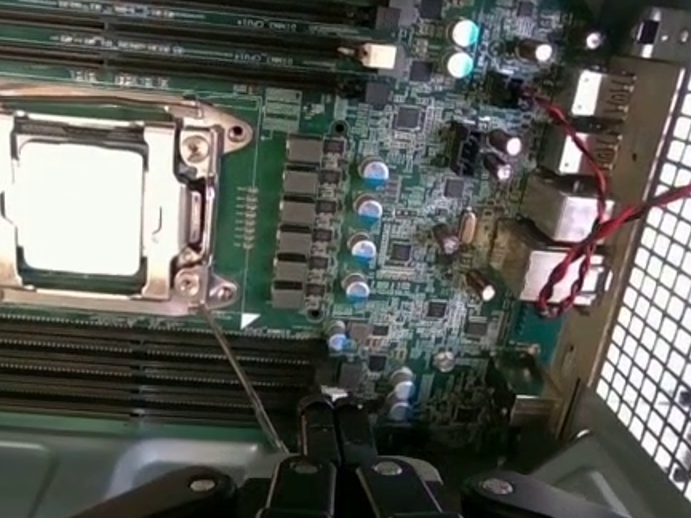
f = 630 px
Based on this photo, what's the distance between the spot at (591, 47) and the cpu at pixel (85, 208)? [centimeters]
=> About 16.1 centimeters
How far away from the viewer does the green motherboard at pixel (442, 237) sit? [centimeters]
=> About 20.9 centimeters
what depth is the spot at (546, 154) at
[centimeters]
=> About 20.7 centimeters
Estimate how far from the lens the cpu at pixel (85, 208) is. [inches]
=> About 7.5 inches
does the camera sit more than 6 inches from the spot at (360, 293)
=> Yep
